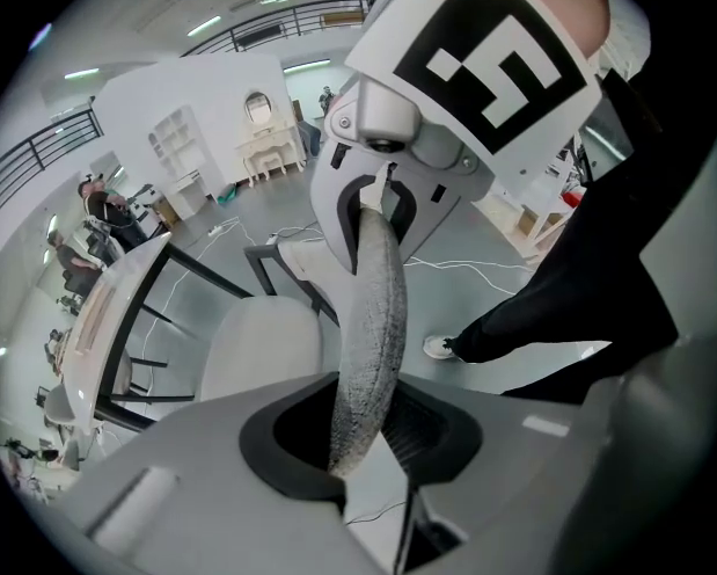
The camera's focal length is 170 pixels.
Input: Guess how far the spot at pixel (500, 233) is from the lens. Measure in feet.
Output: 4.0
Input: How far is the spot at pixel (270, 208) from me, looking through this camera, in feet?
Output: 6.2
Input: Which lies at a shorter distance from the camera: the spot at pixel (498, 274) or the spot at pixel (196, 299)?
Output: spot at pixel (498, 274)
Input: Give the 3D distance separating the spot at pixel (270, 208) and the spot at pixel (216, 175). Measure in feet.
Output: 6.2
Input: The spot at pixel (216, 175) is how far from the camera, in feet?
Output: 7.5
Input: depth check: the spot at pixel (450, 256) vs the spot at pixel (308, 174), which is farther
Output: spot at pixel (308, 174)
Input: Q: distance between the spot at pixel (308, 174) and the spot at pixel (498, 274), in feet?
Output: 8.9
